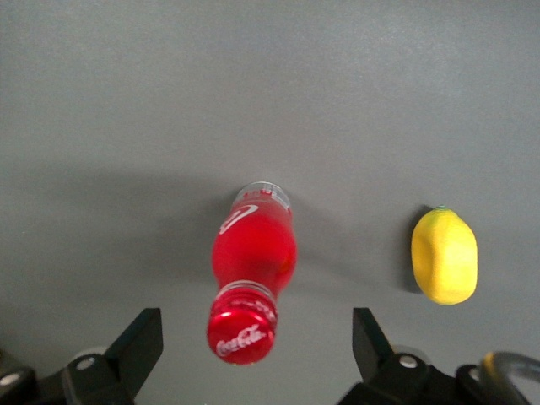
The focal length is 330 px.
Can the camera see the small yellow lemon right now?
yes

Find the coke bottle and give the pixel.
column 251, row 268

